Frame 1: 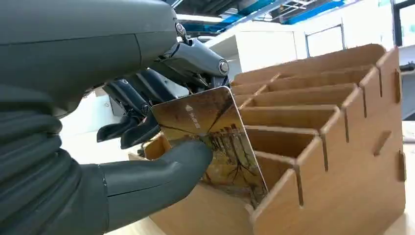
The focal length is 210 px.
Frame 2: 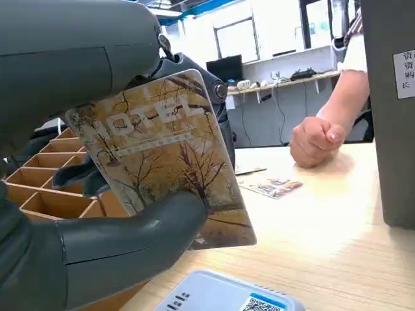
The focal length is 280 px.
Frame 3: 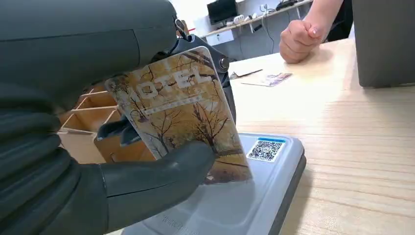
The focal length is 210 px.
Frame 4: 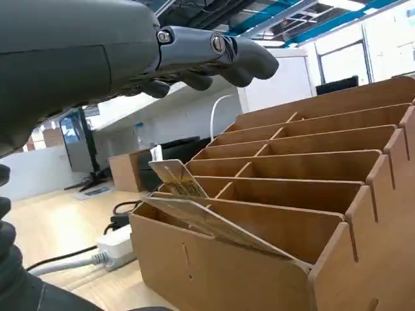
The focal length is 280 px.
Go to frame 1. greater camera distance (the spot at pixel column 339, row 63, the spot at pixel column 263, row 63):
spot at pixel column 263, row 63
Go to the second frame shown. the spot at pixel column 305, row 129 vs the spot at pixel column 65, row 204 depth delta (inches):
8.7
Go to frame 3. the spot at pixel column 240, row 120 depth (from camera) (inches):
12.3
